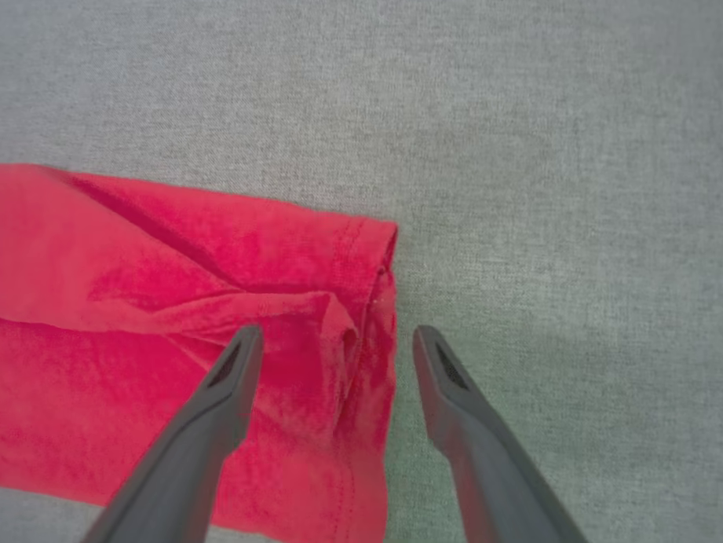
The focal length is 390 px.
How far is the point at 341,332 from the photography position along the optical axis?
131 mm

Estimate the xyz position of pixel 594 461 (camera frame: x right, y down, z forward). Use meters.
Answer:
(0.084, 0.069, 0.147)

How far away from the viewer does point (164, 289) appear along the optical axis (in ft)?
0.464

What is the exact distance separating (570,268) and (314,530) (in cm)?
13.8

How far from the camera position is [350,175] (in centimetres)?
16.8

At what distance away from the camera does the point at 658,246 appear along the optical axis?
15.6cm

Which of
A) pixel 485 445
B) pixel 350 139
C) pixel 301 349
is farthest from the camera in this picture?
pixel 350 139

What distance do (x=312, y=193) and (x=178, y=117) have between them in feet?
0.253

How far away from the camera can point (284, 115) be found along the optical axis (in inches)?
6.88

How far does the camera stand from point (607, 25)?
0.177m

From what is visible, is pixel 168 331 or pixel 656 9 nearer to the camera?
pixel 168 331

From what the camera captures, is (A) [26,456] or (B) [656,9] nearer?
(A) [26,456]

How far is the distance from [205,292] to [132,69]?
131 mm

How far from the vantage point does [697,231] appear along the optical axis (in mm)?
157

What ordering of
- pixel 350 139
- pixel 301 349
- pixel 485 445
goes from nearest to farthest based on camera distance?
1. pixel 485 445
2. pixel 301 349
3. pixel 350 139

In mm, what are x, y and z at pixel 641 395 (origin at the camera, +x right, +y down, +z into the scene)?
(102, 45, 149)

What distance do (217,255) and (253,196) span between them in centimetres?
3.4

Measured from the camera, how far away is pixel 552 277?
0.514 ft

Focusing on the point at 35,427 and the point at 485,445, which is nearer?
the point at 485,445

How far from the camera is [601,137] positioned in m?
0.166

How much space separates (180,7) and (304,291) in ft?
0.559

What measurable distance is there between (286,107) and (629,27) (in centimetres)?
15.8

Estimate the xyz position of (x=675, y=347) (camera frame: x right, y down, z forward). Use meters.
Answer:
(0.116, 0.028, 0.150)
